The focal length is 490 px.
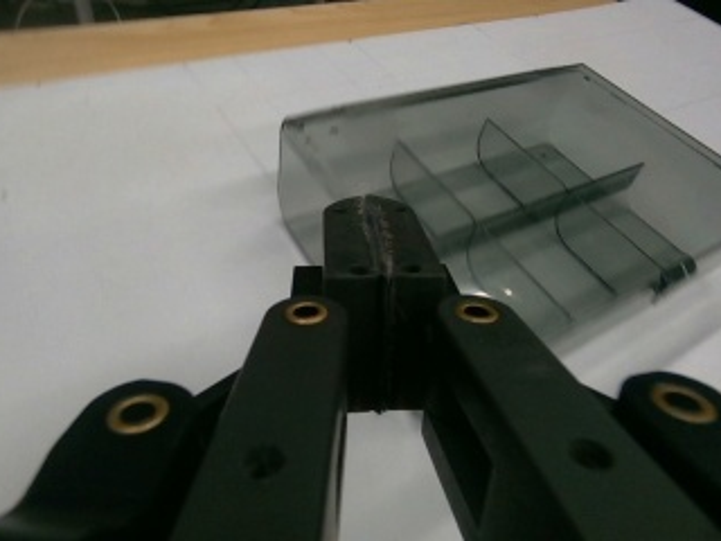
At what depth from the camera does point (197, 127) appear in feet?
0.839

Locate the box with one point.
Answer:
(537, 192)

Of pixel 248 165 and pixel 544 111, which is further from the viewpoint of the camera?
pixel 544 111

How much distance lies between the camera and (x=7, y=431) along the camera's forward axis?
143 mm

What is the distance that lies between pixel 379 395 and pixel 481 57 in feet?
1.139

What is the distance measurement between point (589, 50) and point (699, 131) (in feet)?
0.385

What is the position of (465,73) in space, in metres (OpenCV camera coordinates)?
(0.074, -0.140, 0.350)

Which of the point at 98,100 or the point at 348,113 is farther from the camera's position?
the point at 98,100

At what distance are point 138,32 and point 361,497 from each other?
1.130 feet

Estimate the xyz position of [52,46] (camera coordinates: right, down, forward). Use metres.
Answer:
(-0.194, -0.141, 0.297)

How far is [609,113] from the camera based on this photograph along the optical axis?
26.7 cm

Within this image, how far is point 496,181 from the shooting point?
27.1 cm

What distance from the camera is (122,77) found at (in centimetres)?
27.2

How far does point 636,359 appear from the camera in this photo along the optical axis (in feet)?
0.691

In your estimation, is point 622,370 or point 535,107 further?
point 535,107

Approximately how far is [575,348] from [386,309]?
0.149 m

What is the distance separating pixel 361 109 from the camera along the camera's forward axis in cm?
20.9

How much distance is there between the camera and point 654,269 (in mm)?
248
